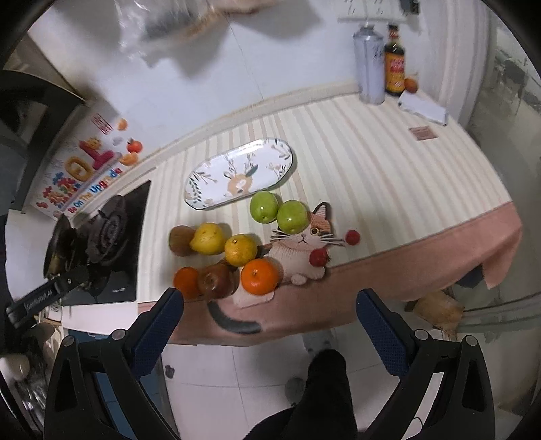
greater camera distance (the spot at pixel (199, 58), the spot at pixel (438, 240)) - The spot at pixel (199, 58)
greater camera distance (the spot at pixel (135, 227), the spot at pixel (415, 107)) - The spot at pixel (135, 227)
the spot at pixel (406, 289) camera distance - 285 mm
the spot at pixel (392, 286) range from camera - 295 mm
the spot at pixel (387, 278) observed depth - 304 mm
